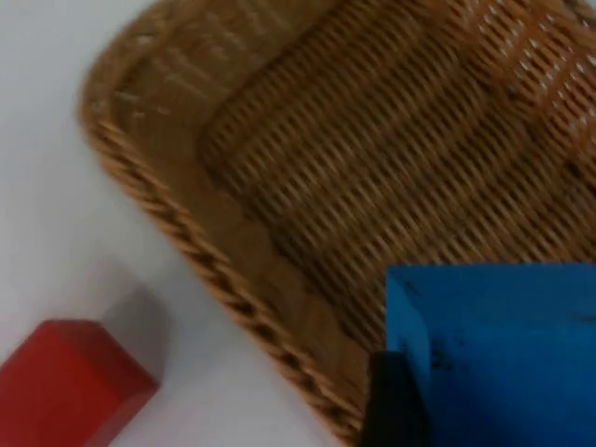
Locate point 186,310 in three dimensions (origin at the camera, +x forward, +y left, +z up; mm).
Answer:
(280, 56, -38)

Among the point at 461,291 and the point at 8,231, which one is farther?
the point at 8,231

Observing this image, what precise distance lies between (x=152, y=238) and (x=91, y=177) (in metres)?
0.047

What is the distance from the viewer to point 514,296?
11.1 cm

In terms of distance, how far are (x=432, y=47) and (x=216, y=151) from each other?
0.385ft

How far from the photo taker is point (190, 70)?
0.263 metres

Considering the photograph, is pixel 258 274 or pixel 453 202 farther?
pixel 453 202

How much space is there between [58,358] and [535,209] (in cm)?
21.4

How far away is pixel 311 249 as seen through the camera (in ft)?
0.868

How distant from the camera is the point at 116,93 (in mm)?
237

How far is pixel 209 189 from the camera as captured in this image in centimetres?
26.3

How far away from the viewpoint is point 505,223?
0.260 metres

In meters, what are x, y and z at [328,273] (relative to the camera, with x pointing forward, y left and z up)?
(0.261, -0.012, -0.018)

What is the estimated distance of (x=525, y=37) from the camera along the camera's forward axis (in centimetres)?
24.9

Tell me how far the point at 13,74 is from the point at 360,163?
0.198 metres

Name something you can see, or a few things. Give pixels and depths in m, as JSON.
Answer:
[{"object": "block", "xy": [494, 345], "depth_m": 0.100}]

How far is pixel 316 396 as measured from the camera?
20.4cm

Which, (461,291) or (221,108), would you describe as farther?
(221,108)
